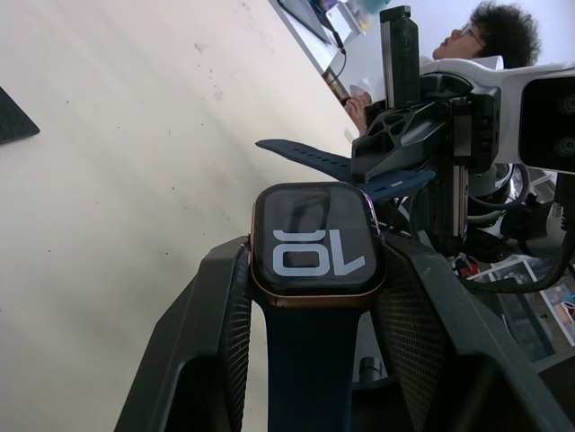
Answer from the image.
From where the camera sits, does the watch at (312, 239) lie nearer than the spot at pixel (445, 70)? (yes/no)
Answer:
Yes.
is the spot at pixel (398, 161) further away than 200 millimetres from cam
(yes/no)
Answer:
No.
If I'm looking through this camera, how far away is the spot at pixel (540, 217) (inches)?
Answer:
Approx. 12.7 inches.
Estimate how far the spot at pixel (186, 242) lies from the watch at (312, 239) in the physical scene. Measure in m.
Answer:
Approx. 0.112 metres.
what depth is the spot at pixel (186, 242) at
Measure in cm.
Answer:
Approx. 18.8 centimetres.
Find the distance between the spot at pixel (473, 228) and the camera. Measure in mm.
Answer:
Approx. 344 millimetres.
